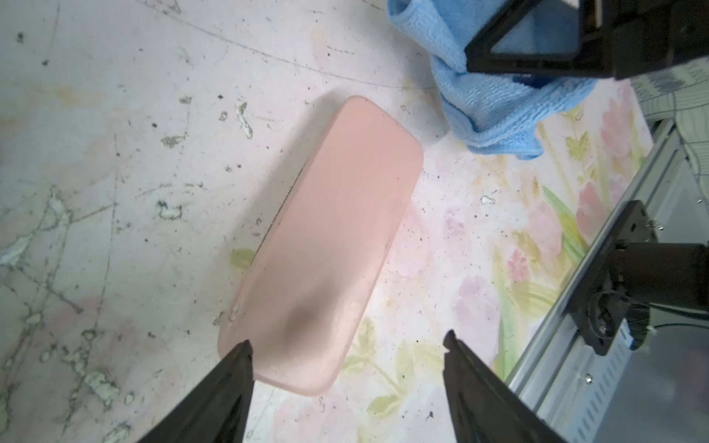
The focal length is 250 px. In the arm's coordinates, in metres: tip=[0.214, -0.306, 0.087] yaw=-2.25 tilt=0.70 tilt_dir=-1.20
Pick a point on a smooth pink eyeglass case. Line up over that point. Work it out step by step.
Smooth pink eyeglass case: at (299, 305)
Spot straight below the gripper: (318, 324)
Gap right in the picture ~ -0.011 m
Gap up in the picture ~ 0.010 m
Picture right, in the arm's axes = (cos(yaw), sin(yaw)) = (cos(-2.25), sin(-2.25)) = (-0.628, -0.778)
Picture up, in the arm's axes = (-sin(yaw), cos(yaw)) = (0.778, -0.628)
Move = gap right * picture right + gap up * picture up = -0.011 * (-0.628, -0.778) + 0.010 * (0.778, -0.628) = (0.015, 0.002) m
Target = tip + move = (0.214, -0.306) + (0.015, 0.002) = (0.229, -0.304) m
Distance to move = sqrt(0.015**2 + 0.002**2) = 0.015 m
Lined up to begin with (within 0.02 m)? 0.015 < 0.02, so yes
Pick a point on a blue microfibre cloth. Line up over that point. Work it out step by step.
Blue microfibre cloth: at (496, 108)
Spot straight below the gripper: (318, 324)
Gap right in the picture ~ 0.099 m
Gap up in the picture ~ 0.118 m
Picture right, in the arm's axes = (cos(yaw), sin(yaw)) = (cos(-2.25), sin(-2.25)) = (-0.628, -0.778)
Picture up, in the arm's axes = (-sin(yaw), cos(yaw)) = (0.778, -0.628)
Move = gap right * picture right + gap up * picture up = 0.099 * (-0.628, -0.778) + 0.118 * (0.778, -0.628) = (0.030, -0.151) m
Target = tip + move = (0.214, -0.306) + (0.030, -0.151) = (0.244, -0.457) m
Distance to move = sqrt(0.030**2 + (-0.151)**2) = 0.154 m
Lined up to begin with (within 0.02 m)? 0.154 >= 0.02, so no
